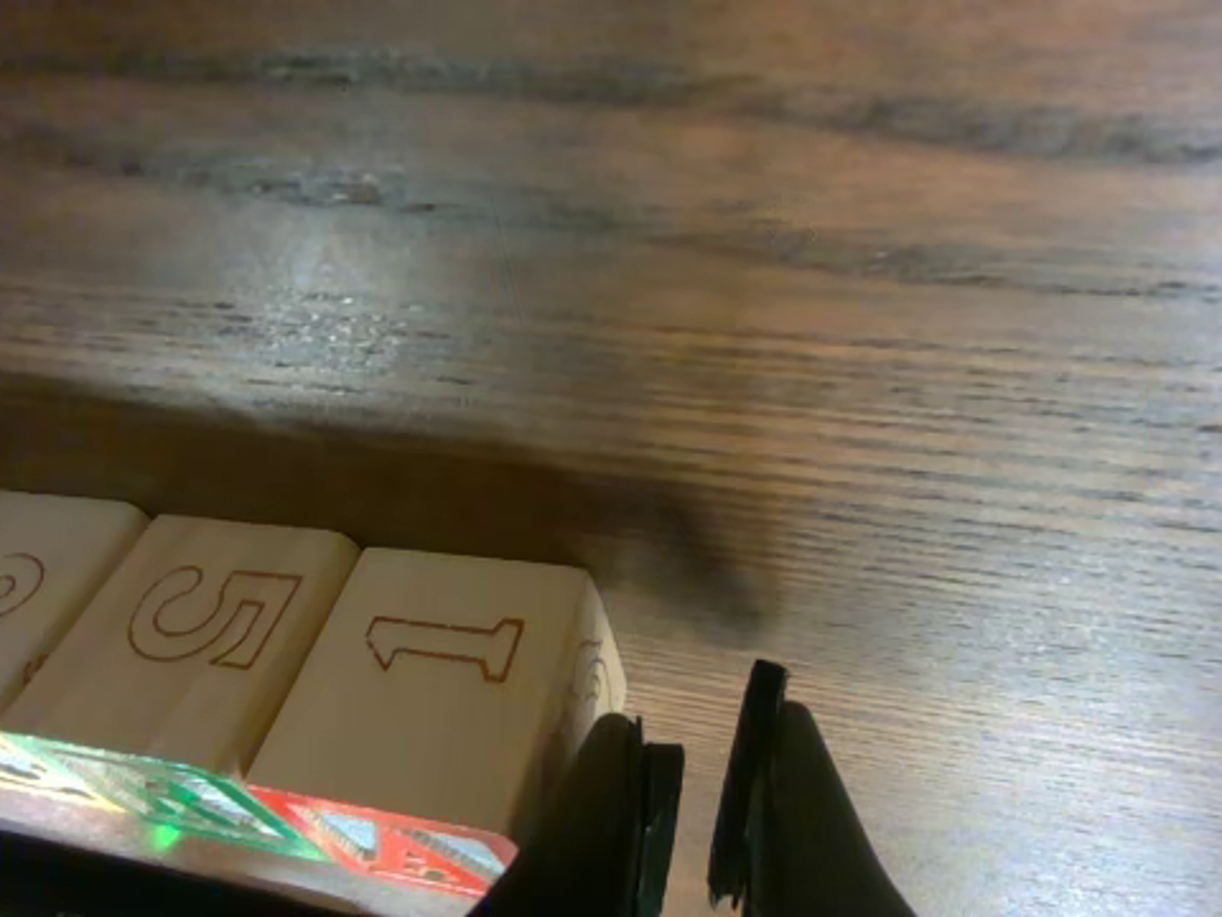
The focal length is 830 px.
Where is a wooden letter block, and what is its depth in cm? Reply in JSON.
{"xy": [459, 678], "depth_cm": 8.6}
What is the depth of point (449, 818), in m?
0.077
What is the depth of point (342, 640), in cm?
9.1
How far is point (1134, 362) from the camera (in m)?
0.061
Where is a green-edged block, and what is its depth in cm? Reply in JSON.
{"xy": [182, 798], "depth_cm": 9.5}
